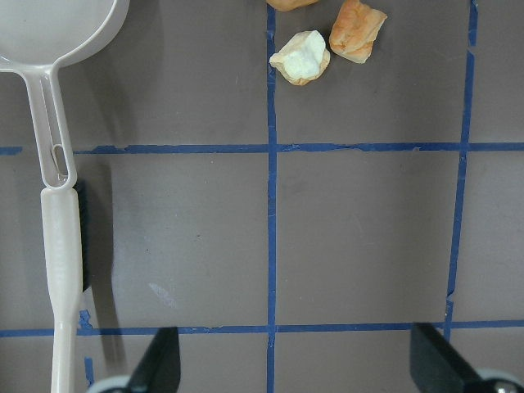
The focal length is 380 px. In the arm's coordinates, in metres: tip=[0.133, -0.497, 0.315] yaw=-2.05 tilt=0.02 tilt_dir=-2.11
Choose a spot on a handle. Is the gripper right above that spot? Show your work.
Handle: pixel (60, 219)
Going straight down, the gripper lands at: (268, 214)
Gap right in the image ~ -0.230 m
Gap up in the image ~ 0.010 m
Image right, in the arm's axes = (cos(yaw), sin(yaw)) = (cos(-2.05), sin(-2.05)) = (-0.461, -0.887)
Image up, in the arm's axes = (-sin(yaw), cos(yaw)) = (0.887, -0.461)
Move = gap right * image right + gap up * image up = -0.230 * (-0.461, -0.887) + 0.010 * (0.887, -0.461) = (0.115, 0.199) m
Goal = tip + move = (0.133, -0.497) + (0.115, 0.199) = (0.248, -0.298) m
Distance to move = sqrt(0.115**2 + 0.199**2) = 0.230 m
Lined up (within 0.02 m)? 0.230 >= 0.02, so no
